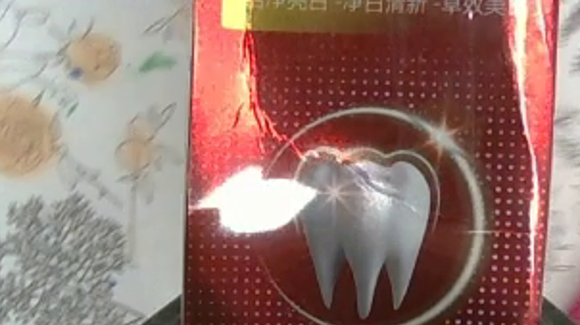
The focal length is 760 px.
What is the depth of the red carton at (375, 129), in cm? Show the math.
Real size ~ 5.5 cm
Edge pixels: (193, 122), (550, 137)
Size in the image = sqrt((550 - 193)**2 + (137 - 122)**2) = 357 px
Distance from the camera = focal length * real size / size in the image = 760 * 5.5 / 357 = 11.7 cm
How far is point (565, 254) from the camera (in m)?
0.297
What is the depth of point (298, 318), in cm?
11.4
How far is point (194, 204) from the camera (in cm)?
11.5
